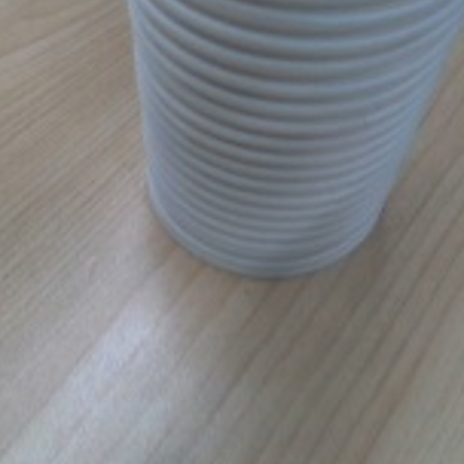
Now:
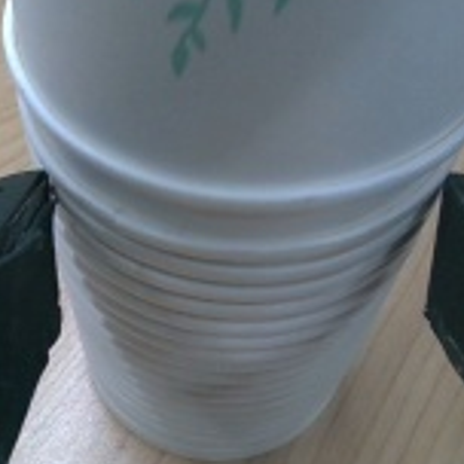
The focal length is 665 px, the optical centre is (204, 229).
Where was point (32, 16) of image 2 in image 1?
out of view
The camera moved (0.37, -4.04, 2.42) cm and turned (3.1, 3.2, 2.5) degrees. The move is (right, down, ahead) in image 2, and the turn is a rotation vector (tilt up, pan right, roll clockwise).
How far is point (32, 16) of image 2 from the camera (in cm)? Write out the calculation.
In image 1: out of view, so can't triangulate
Estimated depth ≈ 7.4 cm
